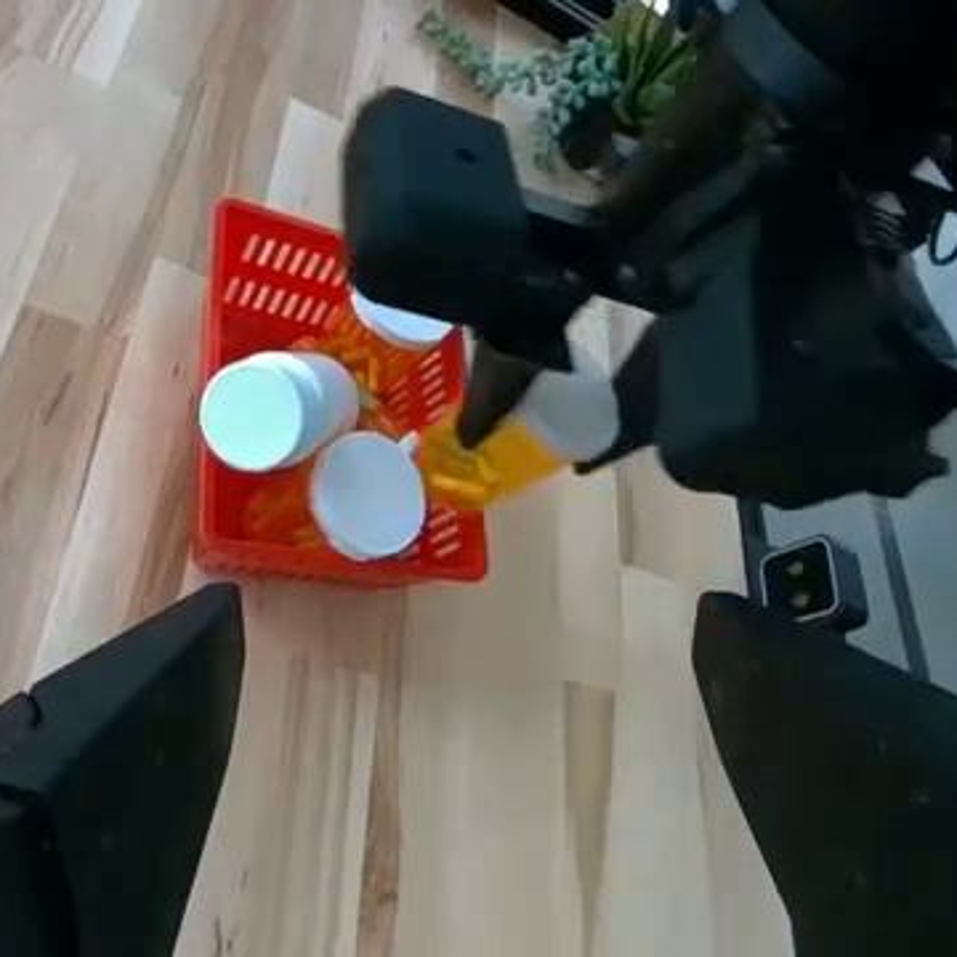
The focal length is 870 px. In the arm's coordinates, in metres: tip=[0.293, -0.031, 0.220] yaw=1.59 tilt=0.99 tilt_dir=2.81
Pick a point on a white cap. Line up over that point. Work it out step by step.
White cap: pixel (365, 479)
Going straight down, the gripper lands at: (118, 867)
Error right in the picture ≈ 0.050 m
Error up in the picture ≈ 0.122 m
Picture right, in the arm's axes = (cos(yaw), sin(yaw)) = (cos(1.59), sin(1.59)) = (-0.019, 1.000)
Picture up, in the arm's axes = (-sin(yaw), cos(yaw)) = (-1.000, -0.019)
Move = error right × picture right + error up × picture up = 0.050 × (-0.019, 1.000) + 0.122 × (-1.000, -0.019) = (-0.123, 0.048) m
Target = tip + move = (0.293, -0.031) + (-0.123, 0.048) = (0.170, 0.017) m
Length of the move = √((-0.123)² + 0.048²) = 0.132 m
Lined up before the move (within 0.02 m)? 0.132 ≥ 0.02, so no
